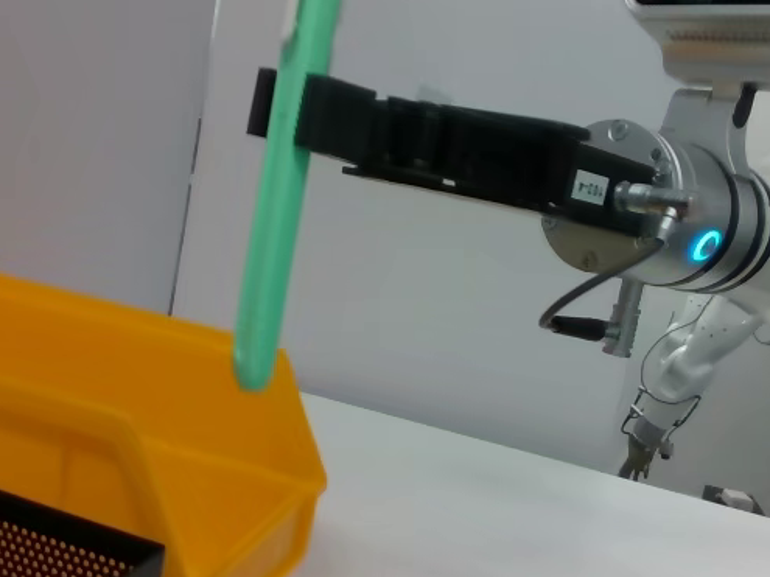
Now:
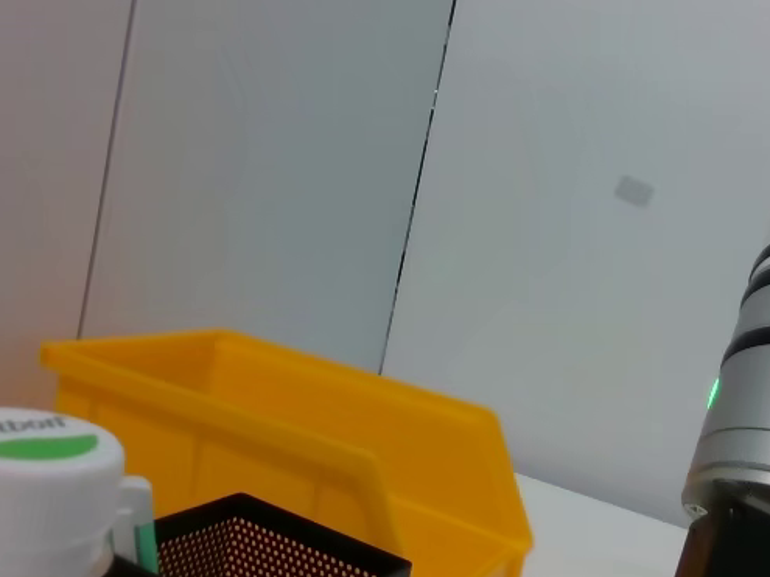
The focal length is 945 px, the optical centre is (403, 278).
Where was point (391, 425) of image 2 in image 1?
[167, 367]
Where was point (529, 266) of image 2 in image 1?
[327, 182]
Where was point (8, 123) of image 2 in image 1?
out of view
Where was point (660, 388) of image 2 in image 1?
[461, 303]
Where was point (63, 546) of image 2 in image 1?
out of view
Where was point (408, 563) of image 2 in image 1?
[161, 546]
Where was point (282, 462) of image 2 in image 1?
[22, 428]
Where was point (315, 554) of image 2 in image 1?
[50, 543]
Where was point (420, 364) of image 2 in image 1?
[215, 289]
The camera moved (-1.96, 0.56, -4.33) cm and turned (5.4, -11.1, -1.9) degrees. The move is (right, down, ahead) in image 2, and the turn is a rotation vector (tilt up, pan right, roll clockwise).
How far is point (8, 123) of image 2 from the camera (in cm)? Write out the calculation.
Same point in image 1: out of view, so can't triangulate
Depth ~ 46.6 cm
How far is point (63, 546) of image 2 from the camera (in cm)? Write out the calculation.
Same point in image 1: out of view, so can't triangulate
Depth ~ 14.4 cm
